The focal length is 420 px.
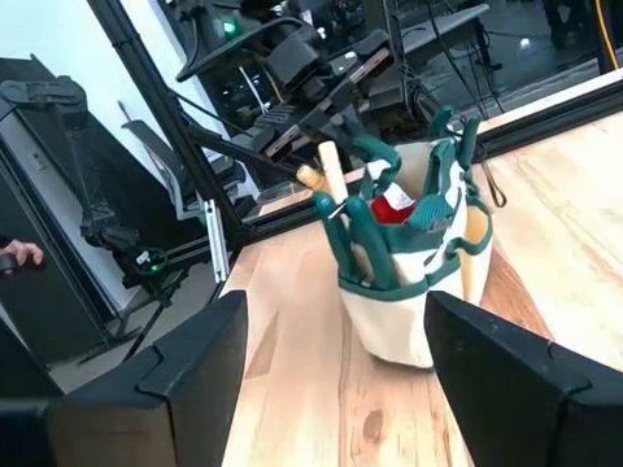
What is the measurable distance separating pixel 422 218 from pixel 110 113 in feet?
10.49

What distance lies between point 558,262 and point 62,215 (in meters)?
2.81

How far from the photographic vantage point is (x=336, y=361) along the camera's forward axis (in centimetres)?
41.4

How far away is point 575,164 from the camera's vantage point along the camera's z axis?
53.6 centimetres

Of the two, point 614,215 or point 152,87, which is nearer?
point 614,215

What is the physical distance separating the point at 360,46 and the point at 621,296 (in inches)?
13.19

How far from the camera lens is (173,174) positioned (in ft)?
9.09

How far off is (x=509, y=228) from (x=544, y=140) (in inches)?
9.16

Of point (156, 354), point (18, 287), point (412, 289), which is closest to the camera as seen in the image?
point (156, 354)

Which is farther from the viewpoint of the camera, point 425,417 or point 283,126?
point 283,126

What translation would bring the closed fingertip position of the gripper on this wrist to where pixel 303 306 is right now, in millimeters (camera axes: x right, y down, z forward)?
(-19, 73, 415)

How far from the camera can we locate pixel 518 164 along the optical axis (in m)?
0.60

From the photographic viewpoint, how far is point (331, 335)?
453 millimetres

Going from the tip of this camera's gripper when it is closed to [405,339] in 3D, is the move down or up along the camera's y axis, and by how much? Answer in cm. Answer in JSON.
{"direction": "down", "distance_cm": 6.4}

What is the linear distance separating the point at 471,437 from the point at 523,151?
634mm

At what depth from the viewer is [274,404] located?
0.40 metres

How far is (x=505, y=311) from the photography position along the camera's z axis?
1.243 feet

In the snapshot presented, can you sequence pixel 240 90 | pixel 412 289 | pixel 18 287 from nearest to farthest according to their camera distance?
1. pixel 412 289
2. pixel 18 287
3. pixel 240 90

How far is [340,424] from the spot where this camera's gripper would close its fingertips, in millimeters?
277

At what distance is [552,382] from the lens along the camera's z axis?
0.203 feet

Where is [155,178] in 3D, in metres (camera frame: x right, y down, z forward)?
(-1.127, -0.398, 3.012)

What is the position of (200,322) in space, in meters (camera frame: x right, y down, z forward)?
(-0.022, 0.018, 0.084)

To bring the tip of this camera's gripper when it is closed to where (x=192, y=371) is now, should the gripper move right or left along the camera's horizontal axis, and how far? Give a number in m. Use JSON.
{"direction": "left", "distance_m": 0.028}

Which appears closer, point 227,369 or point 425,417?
point 227,369

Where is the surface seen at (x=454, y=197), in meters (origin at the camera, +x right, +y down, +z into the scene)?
(0.104, -0.026, 0.307)

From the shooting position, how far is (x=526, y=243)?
0.45 m

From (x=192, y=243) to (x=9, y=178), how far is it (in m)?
2.10
